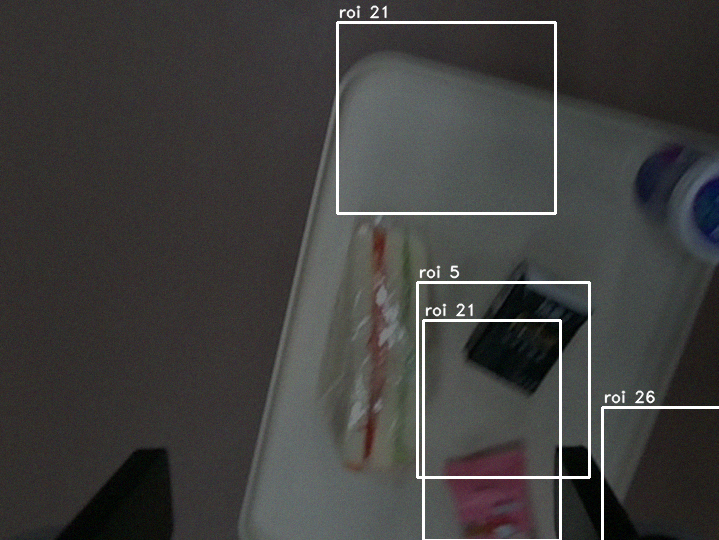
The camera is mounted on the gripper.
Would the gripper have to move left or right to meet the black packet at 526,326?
Right, judging by the image.
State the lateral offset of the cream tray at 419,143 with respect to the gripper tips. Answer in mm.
Close to 15 mm to the right.
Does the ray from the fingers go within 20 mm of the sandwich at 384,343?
no
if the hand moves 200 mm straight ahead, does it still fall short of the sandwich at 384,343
yes
